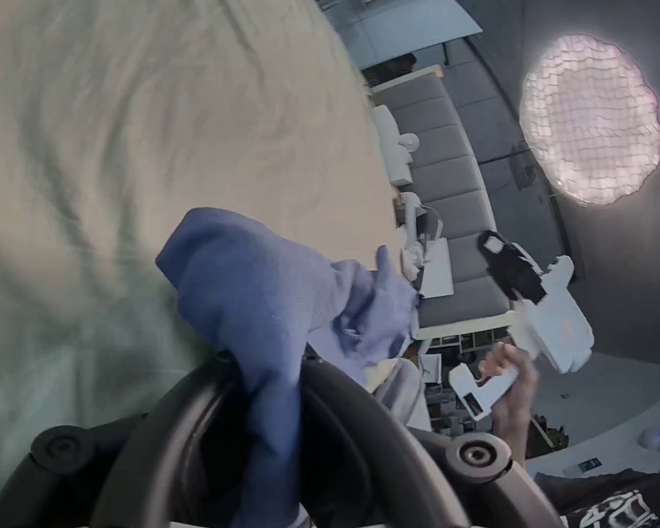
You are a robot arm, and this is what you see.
- depth margin pixel (x=159, y=226) over pixel (x=86, y=203) (centimeters): 4
- estimated 3D distance, pixel (x=97, y=19) to pixel (x=159, y=226) (centimeters): 13
- distance from camera to pixel (x=136, y=196) (centimeters): 10
